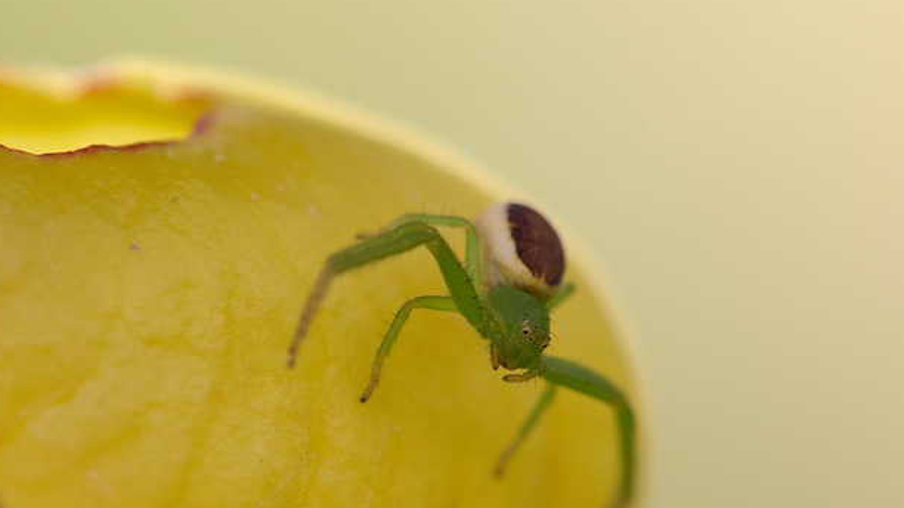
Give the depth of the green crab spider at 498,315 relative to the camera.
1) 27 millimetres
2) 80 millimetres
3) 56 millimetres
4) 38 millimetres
3) 56 millimetres

